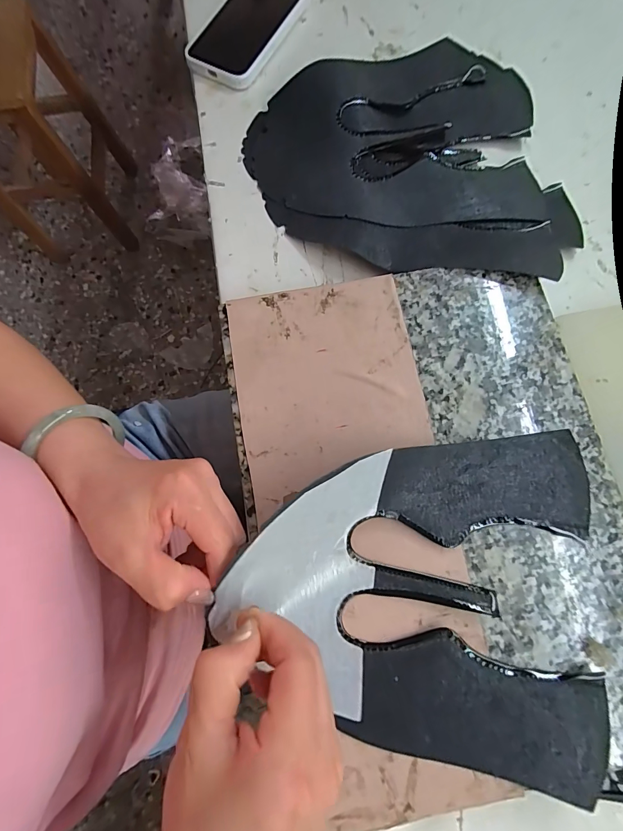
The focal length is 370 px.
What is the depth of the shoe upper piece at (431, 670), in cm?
23.0
